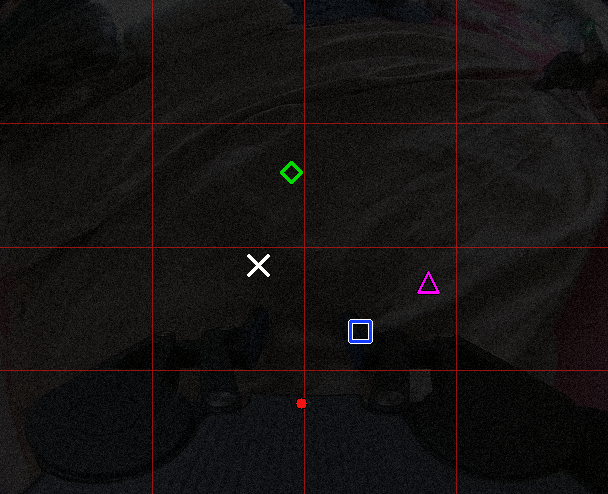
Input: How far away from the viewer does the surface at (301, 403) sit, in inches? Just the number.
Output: 2.4
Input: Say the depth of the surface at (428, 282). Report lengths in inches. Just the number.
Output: 6.0
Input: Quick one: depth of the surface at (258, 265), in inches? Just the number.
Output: 6.3
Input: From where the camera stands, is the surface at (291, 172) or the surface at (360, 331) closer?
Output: surface at (360, 331)
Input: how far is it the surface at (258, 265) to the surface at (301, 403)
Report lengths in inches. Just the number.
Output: 4.1
